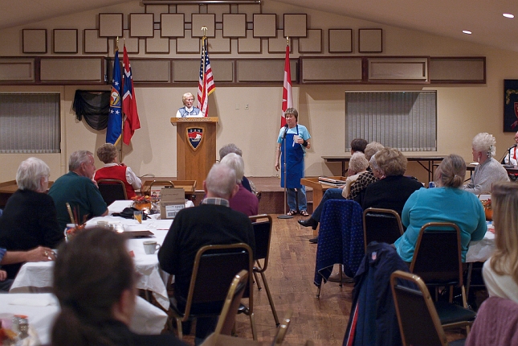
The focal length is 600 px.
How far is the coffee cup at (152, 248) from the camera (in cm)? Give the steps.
Endpoints: (143, 246), (160, 246)
Real span ≈ 9.8 cm
Span in the image = 160 − 143 = 17 px
Depth = focal length × real span ÷ span in the image = 600 × 9.8 ÷ 17 = 345.9 cm
